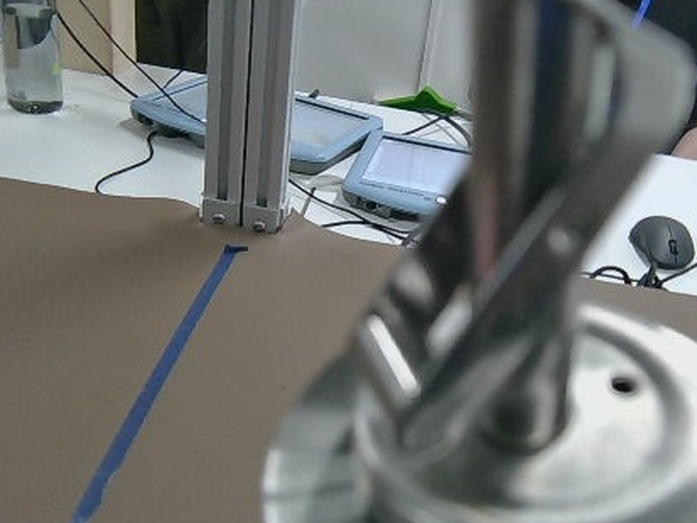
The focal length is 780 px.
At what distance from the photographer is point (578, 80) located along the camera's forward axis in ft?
0.384

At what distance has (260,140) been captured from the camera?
610mm

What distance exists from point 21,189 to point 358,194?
1.266 feet

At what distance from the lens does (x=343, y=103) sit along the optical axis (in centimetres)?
127.2

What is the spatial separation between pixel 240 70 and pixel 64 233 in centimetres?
18.5

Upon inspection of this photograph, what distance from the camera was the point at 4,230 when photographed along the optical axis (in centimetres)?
61.7

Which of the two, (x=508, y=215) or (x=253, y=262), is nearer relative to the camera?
(x=508, y=215)

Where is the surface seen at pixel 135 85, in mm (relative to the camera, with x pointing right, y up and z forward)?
(-329, 274, 1266)

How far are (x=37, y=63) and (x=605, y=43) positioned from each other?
1.084 m

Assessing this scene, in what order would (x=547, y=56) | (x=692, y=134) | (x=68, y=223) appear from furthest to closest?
(x=692, y=134), (x=68, y=223), (x=547, y=56)

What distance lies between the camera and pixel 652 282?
87.5 cm

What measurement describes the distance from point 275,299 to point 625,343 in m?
0.425

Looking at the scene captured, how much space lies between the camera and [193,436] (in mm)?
442

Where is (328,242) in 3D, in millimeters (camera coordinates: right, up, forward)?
(-16, 16, 654)

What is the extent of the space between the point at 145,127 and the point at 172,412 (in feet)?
2.393

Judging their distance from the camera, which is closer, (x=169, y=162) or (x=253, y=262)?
(x=253, y=262)

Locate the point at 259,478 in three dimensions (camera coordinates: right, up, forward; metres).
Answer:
(-0.047, -0.115, 0.417)

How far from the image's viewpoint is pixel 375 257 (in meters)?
0.644

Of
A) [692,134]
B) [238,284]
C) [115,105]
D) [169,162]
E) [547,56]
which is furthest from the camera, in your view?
[692,134]

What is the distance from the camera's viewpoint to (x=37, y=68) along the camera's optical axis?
1.079 meters

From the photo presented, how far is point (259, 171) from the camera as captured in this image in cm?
62.3

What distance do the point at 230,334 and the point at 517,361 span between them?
0.409 metres
